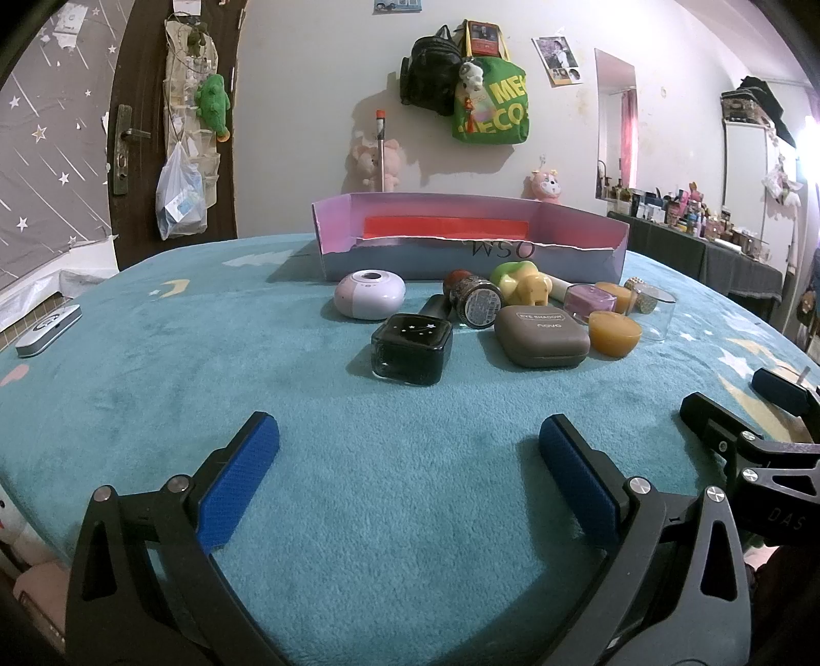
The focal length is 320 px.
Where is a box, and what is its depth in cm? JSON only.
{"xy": [596, 250], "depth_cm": 26.2}
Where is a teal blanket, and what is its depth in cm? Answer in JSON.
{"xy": [408, 525], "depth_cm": 7.9}
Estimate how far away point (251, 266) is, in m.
0.329
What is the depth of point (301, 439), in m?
0.109
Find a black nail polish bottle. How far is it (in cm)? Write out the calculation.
Pixel: (411, 345)
Endpoints: (371, 339), (451, 339)
Size in the image = 451 - 371 = 80 px
True size ≈ 3.7 cm
Depth = focal length * true size / size in the image = 320 * 3.7 / 80 = 14.8 cm
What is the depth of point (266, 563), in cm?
6.3
